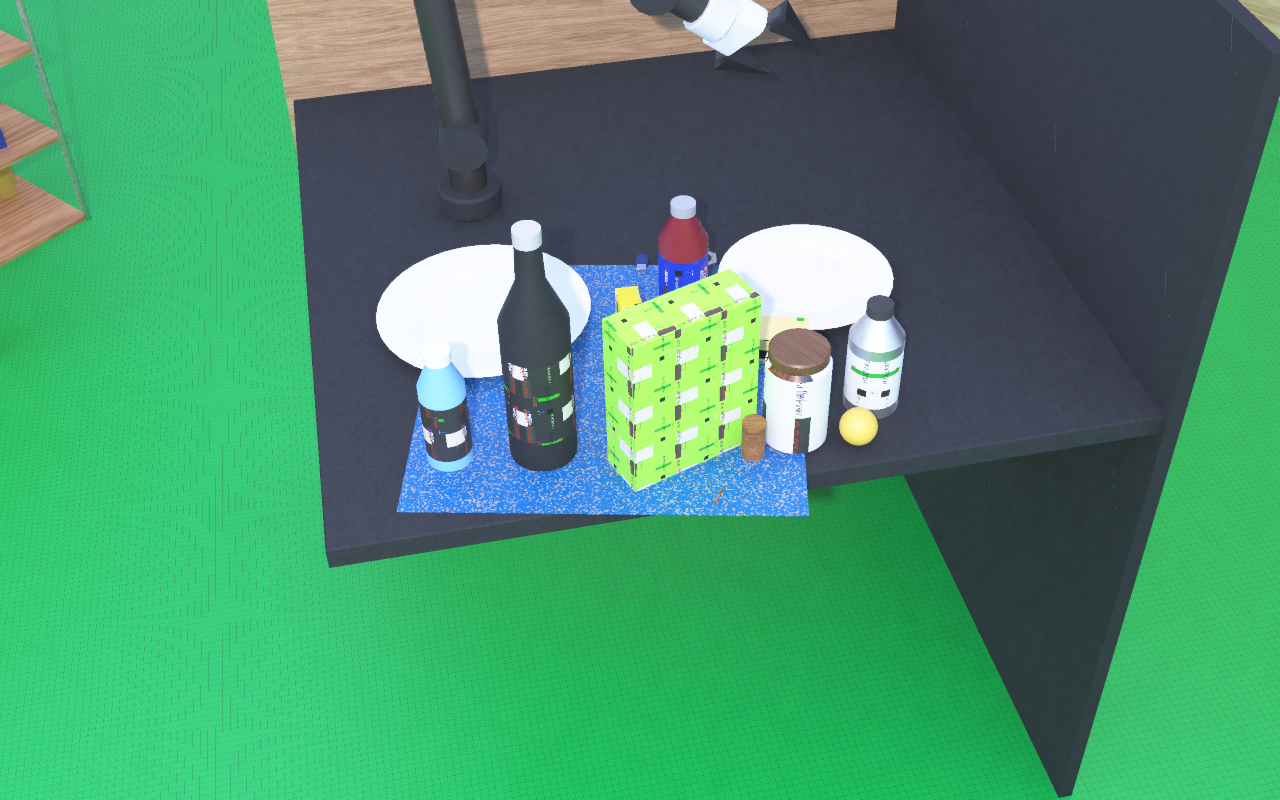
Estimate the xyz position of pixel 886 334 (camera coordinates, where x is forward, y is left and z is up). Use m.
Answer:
(1.674, -0.271, 0.072)

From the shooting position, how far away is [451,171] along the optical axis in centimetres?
202.4

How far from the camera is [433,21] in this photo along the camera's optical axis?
1.87 m

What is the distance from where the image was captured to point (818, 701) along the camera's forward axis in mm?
2364

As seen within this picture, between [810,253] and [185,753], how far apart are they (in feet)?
3.98

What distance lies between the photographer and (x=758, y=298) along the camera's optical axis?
1584mm

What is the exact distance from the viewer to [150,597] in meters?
2.55

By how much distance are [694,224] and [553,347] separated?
0.30 m

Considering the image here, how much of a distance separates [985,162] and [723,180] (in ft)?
1.22

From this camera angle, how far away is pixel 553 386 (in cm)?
161.0

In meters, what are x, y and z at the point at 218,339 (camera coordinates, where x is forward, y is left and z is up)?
(3.055, 0.845, 0.121)

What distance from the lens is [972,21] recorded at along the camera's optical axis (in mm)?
2113

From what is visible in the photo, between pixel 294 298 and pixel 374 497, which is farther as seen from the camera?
pixel 294 298

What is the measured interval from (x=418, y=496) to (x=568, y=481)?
0.16 meters

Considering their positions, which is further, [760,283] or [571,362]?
[760,283]

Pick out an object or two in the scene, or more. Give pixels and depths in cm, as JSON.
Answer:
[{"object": "jar", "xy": [797, 390], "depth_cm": 163.0}, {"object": "cylinder", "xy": [753, 437], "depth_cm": 166.8}]

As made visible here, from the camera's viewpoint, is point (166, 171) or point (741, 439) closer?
point (741, 439)

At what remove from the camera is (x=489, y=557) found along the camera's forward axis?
8.534ft
